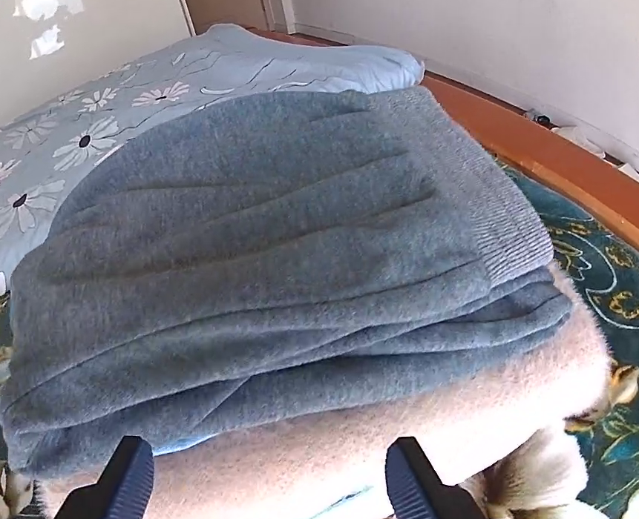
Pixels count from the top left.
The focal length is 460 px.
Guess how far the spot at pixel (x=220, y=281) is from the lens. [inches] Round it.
about 6 inches
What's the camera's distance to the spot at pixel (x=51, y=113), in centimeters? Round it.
about 113 centimeters
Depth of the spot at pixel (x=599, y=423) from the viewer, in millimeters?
about 304 millimeters
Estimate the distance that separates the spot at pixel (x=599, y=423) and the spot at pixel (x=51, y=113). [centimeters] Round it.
about 142 centimeters
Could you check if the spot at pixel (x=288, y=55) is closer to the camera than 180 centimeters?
yep
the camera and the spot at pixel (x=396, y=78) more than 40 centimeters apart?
yep
